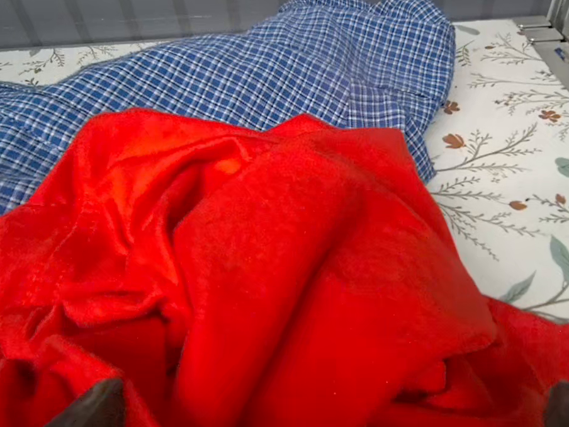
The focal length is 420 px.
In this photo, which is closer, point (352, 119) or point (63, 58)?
point (352, 119)

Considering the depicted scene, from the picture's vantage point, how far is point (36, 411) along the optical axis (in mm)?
127

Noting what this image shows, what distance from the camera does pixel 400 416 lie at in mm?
121

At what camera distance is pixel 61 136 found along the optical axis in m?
0.211

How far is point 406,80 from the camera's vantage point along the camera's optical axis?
26.6cm

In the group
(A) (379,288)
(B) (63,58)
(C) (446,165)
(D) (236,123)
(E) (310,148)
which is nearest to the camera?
(A) (379,288)

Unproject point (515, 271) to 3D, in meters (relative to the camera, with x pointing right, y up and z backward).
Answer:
(0.125, -0.029, -0.219)

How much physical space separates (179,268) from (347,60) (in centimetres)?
17.5

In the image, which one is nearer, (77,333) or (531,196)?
(77,333)

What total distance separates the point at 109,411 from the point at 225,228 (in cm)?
5.6

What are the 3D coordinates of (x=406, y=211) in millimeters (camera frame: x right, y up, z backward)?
(50, 1, -166)

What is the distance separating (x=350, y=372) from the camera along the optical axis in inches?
4.77

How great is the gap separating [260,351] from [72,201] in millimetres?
116

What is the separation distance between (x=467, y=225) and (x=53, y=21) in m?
0.476

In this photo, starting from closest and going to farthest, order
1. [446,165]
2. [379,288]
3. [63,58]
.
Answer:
[379,288] → [446,165] → [63,58]

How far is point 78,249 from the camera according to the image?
0.579 ft

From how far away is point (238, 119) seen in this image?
233mm

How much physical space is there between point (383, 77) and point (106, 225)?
0.180 metres

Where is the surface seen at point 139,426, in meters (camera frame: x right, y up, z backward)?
(-0.032, -0.045, -0.109)

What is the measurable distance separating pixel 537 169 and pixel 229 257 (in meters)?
0.231

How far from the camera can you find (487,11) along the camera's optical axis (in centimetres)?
42.8

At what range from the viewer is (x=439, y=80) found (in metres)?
0.265

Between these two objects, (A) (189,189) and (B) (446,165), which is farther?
(B) (446,165)
